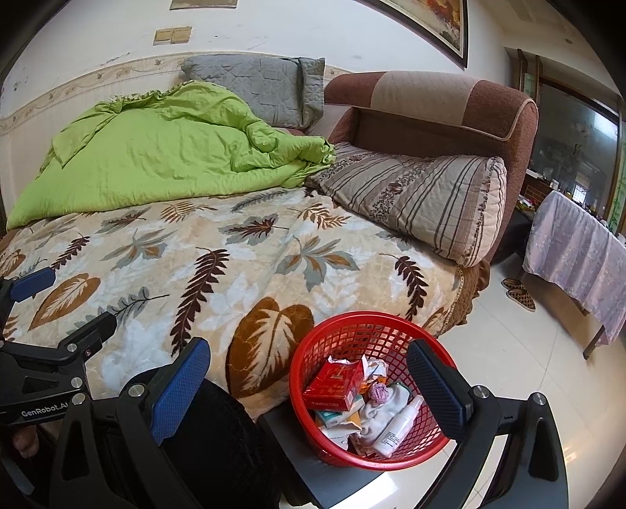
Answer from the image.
How far are pixel <150, 170> and pixel <232, 290> from each other? Answer in mm. Roughly is fine. 598 mm
Pixel <402, 311> and pixel <232, 290>: which one is nearer to the camera? Pixel <232, 290>
How far are pixel <402, 311> and pixel <338, 397> from each other? Answer in mm. Roughly is fine. 205 mm
What's the front-to-back distance from pixel <446, 105> to pixel <149, 168>, relative to the camera? Answer in mm. Roughly is fine. 97 mm
depth check: pixel <338, 397> vs pixel <150, 278>, which is farther Pixel <150, 278>
